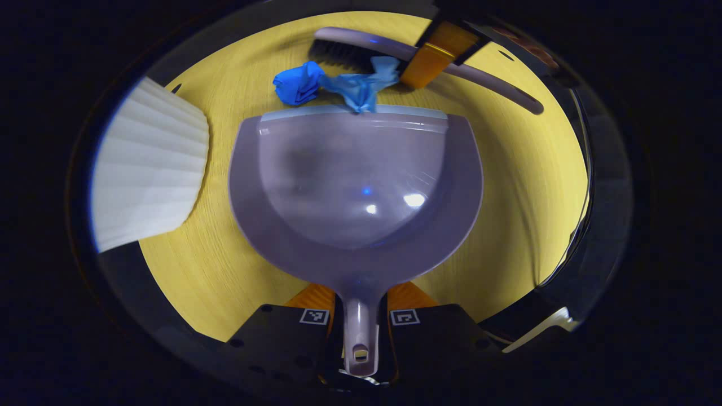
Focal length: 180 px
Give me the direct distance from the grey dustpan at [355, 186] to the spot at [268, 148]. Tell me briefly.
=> roughly 8.9cm
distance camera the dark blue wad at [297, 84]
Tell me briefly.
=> Looks like 11.8cm.
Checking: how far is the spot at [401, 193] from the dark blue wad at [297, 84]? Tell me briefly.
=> About 14.5cm, straight-line.
